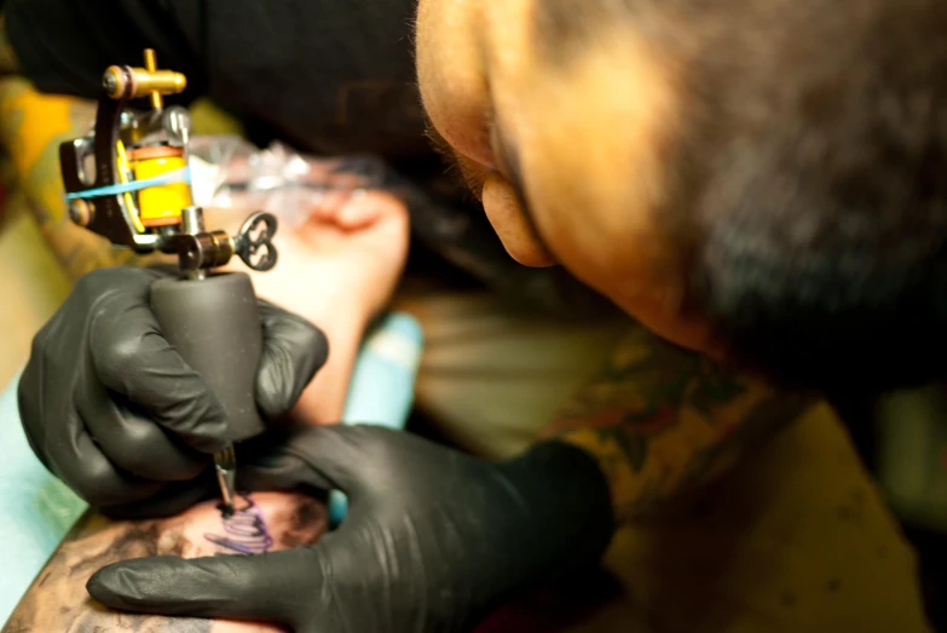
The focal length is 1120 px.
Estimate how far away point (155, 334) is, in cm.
36.6
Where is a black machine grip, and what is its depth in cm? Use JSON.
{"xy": [217, 339], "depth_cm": 36.8}
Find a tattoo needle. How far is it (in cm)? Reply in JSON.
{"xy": [226, 477], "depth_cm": 39.1}
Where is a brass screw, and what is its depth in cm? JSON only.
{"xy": [154, 69], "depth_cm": 38.5}
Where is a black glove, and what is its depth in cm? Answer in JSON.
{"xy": [140, 396], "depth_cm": 35.9}
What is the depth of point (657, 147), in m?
0.26
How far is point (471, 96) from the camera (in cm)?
30.0
